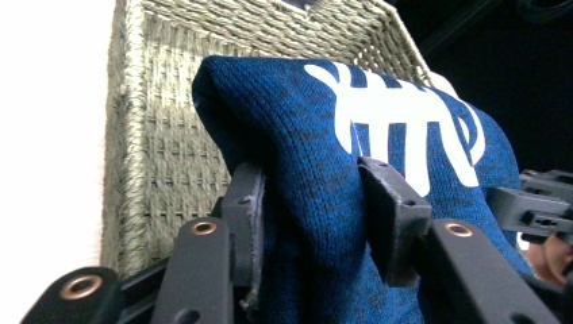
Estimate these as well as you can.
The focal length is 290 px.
<question>Of the two, the surface at 38,61 and the surface at 393,91, which one is farther back?</question>
<answer>the surface at 38,61</answer>
<question>Guess how far the surface at 492,70 is from the lens. (in millimeters) Roughly is fine.</question>
<answer>about 1387 mm</answer>
<question>Please estimate how far the surface at 541,111 lies from the surface at 549,107. (in millimeters) Roughly is fine.</question>
<answer>about 29 mm</answer>
<question>how far between the surface at 393,91 and the surface at 492,70
(in millimeters) Roughly is fine.</question>
<answer>about 1576 mm</answer>
